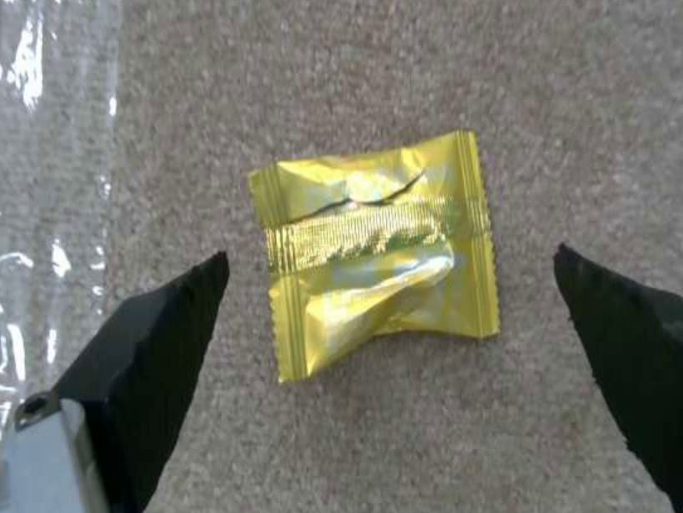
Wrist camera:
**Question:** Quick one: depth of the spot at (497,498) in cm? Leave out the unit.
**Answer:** 17.2

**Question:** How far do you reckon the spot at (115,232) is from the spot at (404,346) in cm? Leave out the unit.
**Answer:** 13.0

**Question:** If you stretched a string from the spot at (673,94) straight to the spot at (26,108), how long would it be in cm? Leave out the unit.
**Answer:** 29.3

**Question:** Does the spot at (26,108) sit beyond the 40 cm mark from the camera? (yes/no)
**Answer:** No.

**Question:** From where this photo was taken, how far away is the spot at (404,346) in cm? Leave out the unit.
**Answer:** 17.3

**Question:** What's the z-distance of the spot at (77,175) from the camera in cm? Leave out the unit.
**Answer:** 18.1

